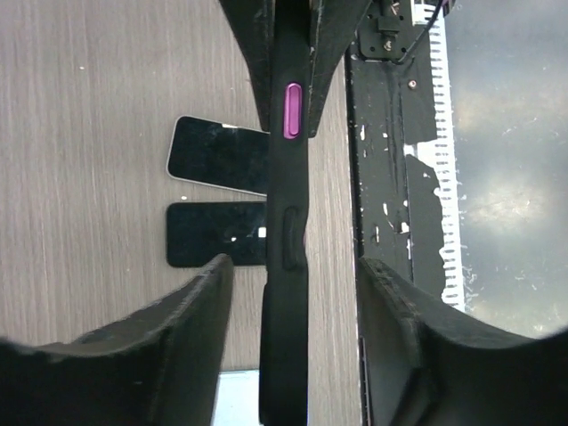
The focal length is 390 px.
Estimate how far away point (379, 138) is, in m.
0.468
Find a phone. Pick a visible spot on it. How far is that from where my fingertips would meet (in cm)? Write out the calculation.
Where the fingertips would meet: at (299, 262), depth: about 14.9 cm
Phone: at (217, 151), depth: about 42.5 cm
Forward = object depth - fingertip depth = 42.5 - 14.9 = 27.6 cm
Right of the fingertips: about -9.6 cm
Down from the fingertips: about -8.8 cm
Total distance = sqrt(forward^2 + right^2 + down^2) = sqrt(27.6^2 + (-9.6)^2 + (-8.8)^2) = 30.5 cm
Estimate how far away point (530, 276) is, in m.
0.498
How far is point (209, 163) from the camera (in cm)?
42.3
